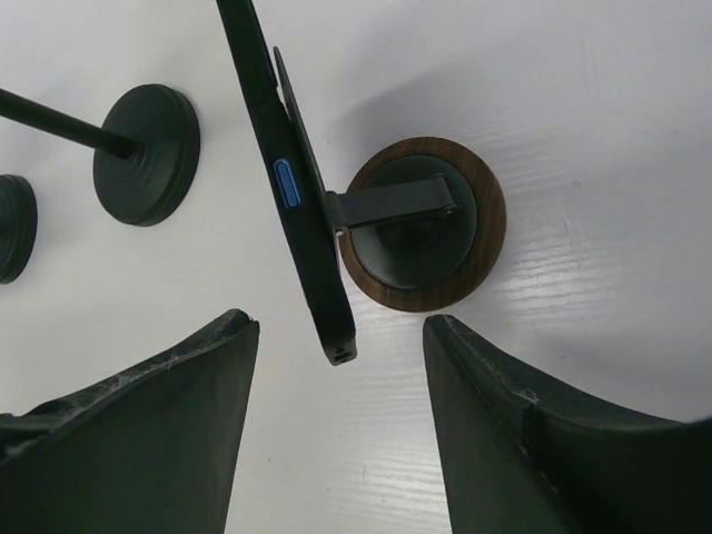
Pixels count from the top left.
**Question:** What's the distance from my viewpoint to the phone stand located at x=413, y=217, in inches?
**Answer:** 9

**Question:** Estimate depth: the small blue button located at x=287, y=181. (in inches)
**Answer:** 6

**Question:** Please verify whether the lens is less than 10 inches from the spot at x=240, y=372.
**Answer:** Yes

**Question:** Let me know the depth of the spot at x=200, y=492. (in inches)
**Answer:** 4

**Question:** I need to know: is the spot at x=270, y=105 nearer the camera than the spot at x=317, y=375 is?
**Answer:** Yes

**Question:** Distance of the spot at x=225, y=239 from the lens, in inches?
**Answer:** 13

**Question:** What's the distance from my viewpoint to the spot at x=416, y=71, in inches?
**Answer:** 11

**Question:** What's the camera's distance to the spot at x=574, y=241, in inches?
**Answer:** 9

